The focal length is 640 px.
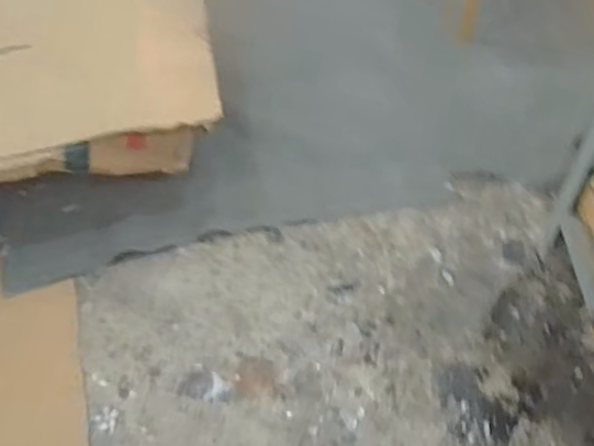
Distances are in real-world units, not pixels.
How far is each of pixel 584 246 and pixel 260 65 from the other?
39.47 inches

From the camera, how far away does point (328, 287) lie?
61.23 inches

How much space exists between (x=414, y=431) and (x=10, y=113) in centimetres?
118.2

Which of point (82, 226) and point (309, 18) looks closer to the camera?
point (82, 226)

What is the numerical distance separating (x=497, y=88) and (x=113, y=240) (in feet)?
3.747

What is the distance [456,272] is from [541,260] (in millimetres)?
219

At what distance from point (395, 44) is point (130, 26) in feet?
2.386

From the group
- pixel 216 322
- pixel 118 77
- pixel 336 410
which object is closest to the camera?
pixel 336 410

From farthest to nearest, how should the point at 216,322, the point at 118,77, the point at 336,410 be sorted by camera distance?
the point at 118,77, the point at 216,322, the point at 336,410

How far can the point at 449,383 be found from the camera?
1.389 metres

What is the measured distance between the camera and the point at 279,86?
181.7 cm

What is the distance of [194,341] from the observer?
1.514 metres

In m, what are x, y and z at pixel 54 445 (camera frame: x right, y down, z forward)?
(-0.517, 0.491, 1.567)

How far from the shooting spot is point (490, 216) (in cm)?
160.7

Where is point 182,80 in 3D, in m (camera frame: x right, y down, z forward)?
(-0.273, -0.364, 1.689)

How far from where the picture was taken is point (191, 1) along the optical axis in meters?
1.743

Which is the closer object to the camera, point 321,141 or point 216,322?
point 216,322

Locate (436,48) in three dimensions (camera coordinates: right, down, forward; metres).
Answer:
(0.429, -0.529, 1.868)

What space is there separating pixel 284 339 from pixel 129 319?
35.8cm

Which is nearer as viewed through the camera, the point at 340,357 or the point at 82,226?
the point at 340,357

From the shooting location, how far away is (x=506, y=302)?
1469 millimetres

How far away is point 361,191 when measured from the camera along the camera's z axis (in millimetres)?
1768

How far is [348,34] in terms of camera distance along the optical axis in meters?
1.854
